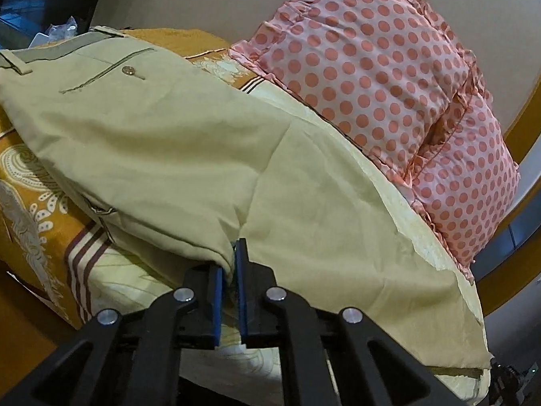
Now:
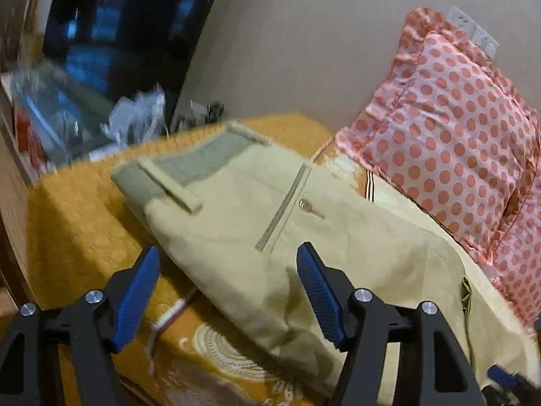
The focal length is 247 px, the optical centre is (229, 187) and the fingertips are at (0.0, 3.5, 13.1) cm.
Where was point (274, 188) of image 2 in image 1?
[104, 60]
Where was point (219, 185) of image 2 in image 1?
[59, 62]
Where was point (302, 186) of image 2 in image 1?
[133, 60]
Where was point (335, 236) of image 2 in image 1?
[148, 91]
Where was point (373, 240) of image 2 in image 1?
[197, 98]
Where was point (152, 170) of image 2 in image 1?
[6, 54]
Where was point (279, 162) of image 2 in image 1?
[125, 47]
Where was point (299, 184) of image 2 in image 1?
[131, 58]
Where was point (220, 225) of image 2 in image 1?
[40, 80]
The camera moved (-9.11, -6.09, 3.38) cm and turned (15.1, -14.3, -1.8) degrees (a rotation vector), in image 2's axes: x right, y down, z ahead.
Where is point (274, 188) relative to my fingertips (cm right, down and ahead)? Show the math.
In image 1: (104, 60)
Lens distortion: too large to triangulate
Estimated depth ≈ 18.6 cm
Right of the camera = (x − centre x) × depth ÷ focal length = (274 − 229) × 18.6 ÷ 247 = 3.4 cm
Down from the camera = (y − centre y) × depth ÷ focal length = (188 − 187) × 18.6 ÷ 247 = 0.1 cm
Offset = (right, down, depth) − fingertips = (3.4, 0.1, 18.6) − (0.0, 3.5, 13.1) = (3.4, -3.4, 5.5) cm
Would the fingertips close on that exact spot? no
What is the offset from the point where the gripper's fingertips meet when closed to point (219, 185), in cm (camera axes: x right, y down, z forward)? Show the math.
In image 1: (59, 62)
Lens distortion: too large to triangulate
Estimated depth ≈ 16.7 cm
Right of the camera = (x − centre x) × depth ÷ focal length = (219 − 229) × 16.7 ÷ 247 = -0.7 cm
Down from the camera = (y − centre y) × depth ÷ focal length = (185 − 187) × 16.7 ÷ 247 = -0.1 cm
Offset = (right, down, depth) − fingertips = (-0.7, -0.1, 16.7) − (0.0, 3.5, 13.1) = (-0.7, -3.6, 3.6) cm
Would the fingertips close on that exact spot? no
